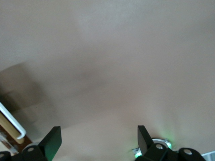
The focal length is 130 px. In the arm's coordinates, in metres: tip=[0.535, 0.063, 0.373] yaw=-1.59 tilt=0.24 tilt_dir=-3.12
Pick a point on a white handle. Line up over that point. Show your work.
White handle: pixel (11, 122)
Going straight down, the gripper lands at: (103, 62)
Offset right in the picture: about -0.314 m
Offset up in the picture: about -0.168 m
Picture right, in the arm's axes = (cos(yaw), sin(yaw)) = (cos(-1.59), sin(-1.59)) = (-0.019, -1.000)
Picture up, in the arm's axes = (-sin(yaw), cos(yaw)) = (1.000, -0.019)
Move = offset right * picture right + offset up * picture up = -0.314 * (-0.019, -1.000) + (-0.168) * (1.000, -0.019) = (-0.162, 0.317) m
Goal = tip + move = (0.535, 0.063) + (-0.162, 0.317) = (0.373, 0.380) m
Distance to move = sqrt((-0.162)^2 + 0.317^2) = 0.356 m
Lined up already (within 0.02 m)? 0.356 >= 0.02, so no
